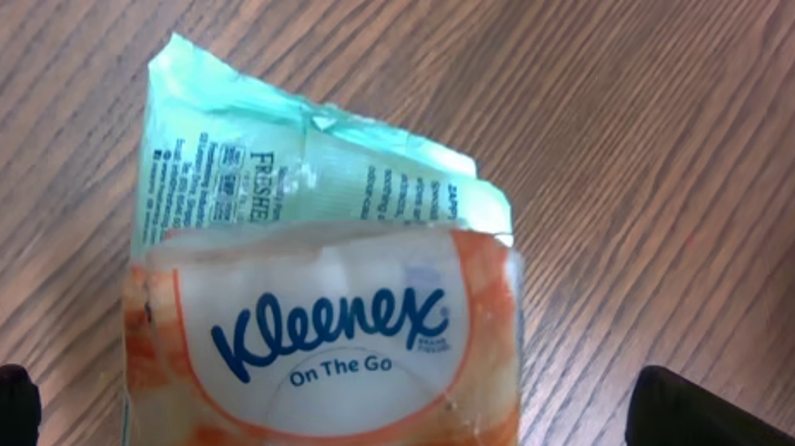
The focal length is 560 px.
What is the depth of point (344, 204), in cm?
9.7
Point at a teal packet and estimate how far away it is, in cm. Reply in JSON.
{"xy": [256, 156], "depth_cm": 9.8}
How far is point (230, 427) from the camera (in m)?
0.072
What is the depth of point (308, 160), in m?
0.098
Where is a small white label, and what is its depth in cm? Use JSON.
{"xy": [328, 328], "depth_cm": 7.2}
